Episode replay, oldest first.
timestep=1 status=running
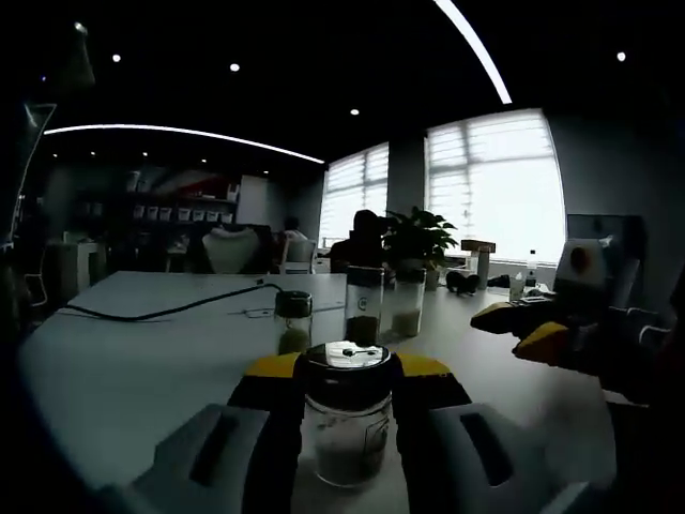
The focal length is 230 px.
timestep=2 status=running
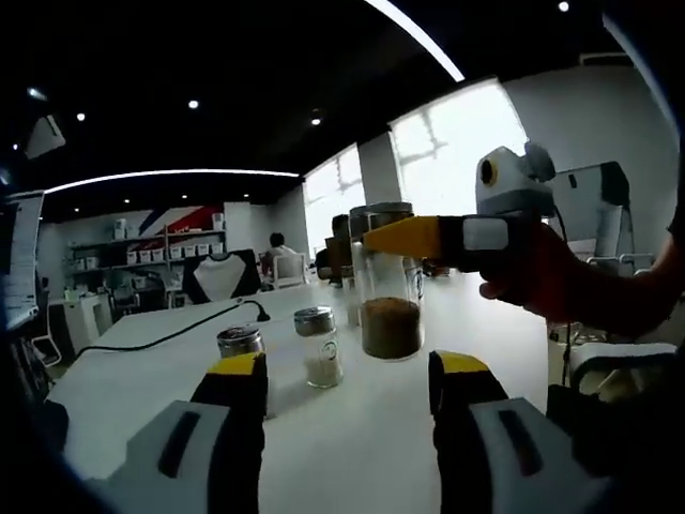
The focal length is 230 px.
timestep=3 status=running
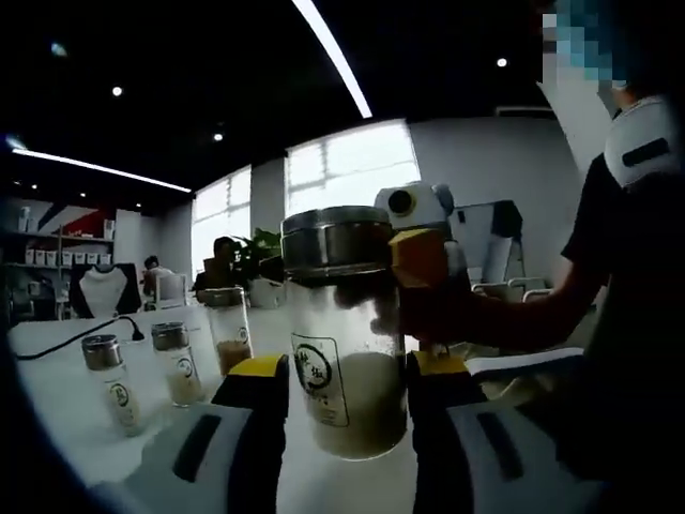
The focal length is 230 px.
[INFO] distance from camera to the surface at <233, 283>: 1.0 meters.
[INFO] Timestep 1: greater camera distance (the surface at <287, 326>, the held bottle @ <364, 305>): The held bottle @ <364, 305>.
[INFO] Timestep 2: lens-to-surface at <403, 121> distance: 2.7 meters.
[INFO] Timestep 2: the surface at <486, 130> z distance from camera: 1.9 meters.
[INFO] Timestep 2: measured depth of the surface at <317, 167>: 4.1 meters.
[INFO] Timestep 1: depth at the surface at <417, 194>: 2.8 meters.
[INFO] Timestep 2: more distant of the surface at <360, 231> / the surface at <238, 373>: The surface at <360, 231>.
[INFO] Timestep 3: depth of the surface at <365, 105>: 2.0 meters.
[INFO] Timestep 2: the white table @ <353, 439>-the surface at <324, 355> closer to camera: The white table @ <353, 439>.
